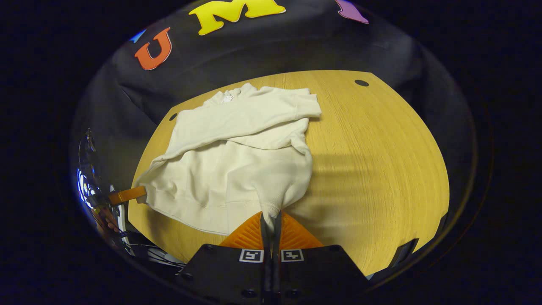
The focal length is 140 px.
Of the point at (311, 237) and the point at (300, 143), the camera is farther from the point at (300, 143).
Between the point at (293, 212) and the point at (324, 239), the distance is 2.8 inches.
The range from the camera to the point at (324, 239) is 6.2 inches.
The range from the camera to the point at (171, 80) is 18.6 inches.
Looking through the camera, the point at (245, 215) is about 6.6 inches away.
